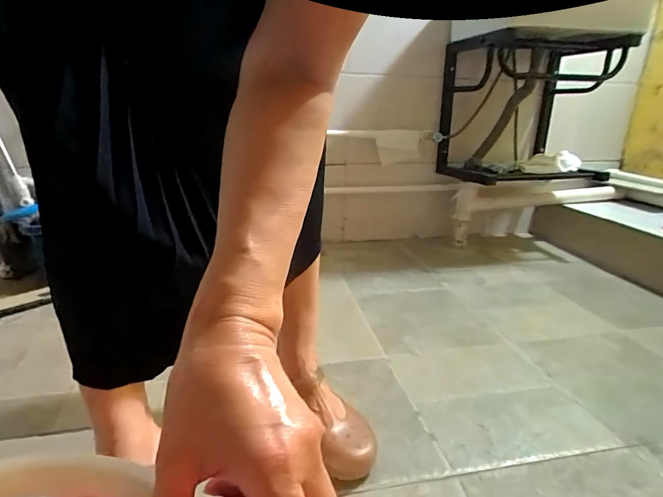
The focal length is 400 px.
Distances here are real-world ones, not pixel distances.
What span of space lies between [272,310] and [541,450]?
0.570 m

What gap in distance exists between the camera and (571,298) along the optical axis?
1119mm

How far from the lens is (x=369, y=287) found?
47.18 inches

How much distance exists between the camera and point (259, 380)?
0.212 metres

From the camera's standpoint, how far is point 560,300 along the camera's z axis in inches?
44.54

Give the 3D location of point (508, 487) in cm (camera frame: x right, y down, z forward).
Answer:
(24.9, 33.6, 56.5)

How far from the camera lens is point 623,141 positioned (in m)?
1.516

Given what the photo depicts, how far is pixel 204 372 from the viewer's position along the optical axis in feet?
0.694

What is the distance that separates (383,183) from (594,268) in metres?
0.714

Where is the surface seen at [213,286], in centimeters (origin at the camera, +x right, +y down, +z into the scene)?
(-6.9, 2.3, 23.6)

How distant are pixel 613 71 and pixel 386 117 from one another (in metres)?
0.654

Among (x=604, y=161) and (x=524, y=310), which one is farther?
(x=604, y=161)

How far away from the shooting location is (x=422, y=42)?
52.61 inches

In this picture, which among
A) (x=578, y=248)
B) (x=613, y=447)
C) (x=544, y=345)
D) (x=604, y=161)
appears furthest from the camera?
(x=604, y=161)

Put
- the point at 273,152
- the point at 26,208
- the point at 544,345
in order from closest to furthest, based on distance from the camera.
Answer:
the point at 273,152 → the point at 544,345 → the point at 26,208

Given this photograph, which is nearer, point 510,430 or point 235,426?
point 235,426

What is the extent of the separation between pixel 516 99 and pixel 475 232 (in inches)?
22.31

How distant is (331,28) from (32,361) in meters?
0.889

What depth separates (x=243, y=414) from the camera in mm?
197

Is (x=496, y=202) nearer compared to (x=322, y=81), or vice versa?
(x=322, y=81)

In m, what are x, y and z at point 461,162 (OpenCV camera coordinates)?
(0.436, -0.288, 1.357)

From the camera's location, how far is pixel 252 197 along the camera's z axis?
263mm

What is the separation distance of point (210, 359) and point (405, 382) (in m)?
0.639
